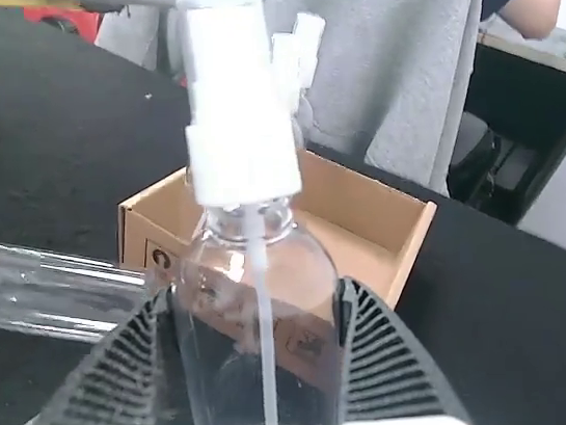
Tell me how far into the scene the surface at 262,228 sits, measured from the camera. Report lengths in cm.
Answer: ~11.1 centimeters
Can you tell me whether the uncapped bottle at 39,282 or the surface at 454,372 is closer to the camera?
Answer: the uncapped bottle at 39,282
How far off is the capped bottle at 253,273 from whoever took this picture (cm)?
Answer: ~11.2 centimeters
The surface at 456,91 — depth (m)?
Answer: ~0.646 meters
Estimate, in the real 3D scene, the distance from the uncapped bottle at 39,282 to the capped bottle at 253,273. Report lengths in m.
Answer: ~0.157 meters
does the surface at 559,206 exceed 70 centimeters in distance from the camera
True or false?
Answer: true
